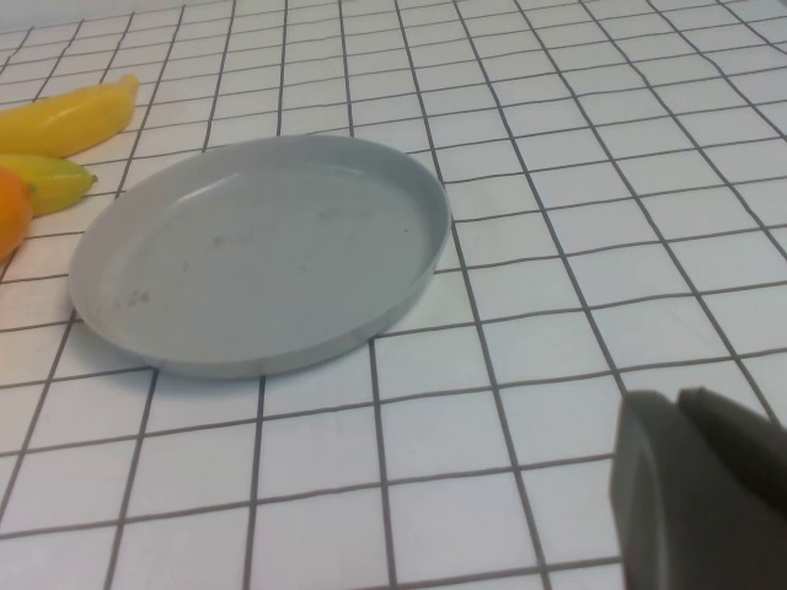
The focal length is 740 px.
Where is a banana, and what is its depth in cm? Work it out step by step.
Pixel: (62, 125)
Endpoints: (63, 95), (79, 151)
Span in the image = sqrt((79 - 63)^2 + (151 - 95)^2) = 58 px
Real span: about 3.7 cm
Distance = focal length * real span / span in the image = 740 * 3.7 / 58 = 47.2 cm
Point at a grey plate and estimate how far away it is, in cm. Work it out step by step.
Pixel: (258, 258)
Endpoints: (72, 295), (449, 220)
Span in the image = sqrt((449 - 72)^2 + (295 - 220)^2) = 384 px
Real span: about 18.7 cm
Distance = focal length * real span / span in the image = 740 * 18.7 / 384 = 36.0 cm
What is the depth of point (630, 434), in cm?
11.2
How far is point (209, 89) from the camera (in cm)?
56.3
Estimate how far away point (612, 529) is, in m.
0.252
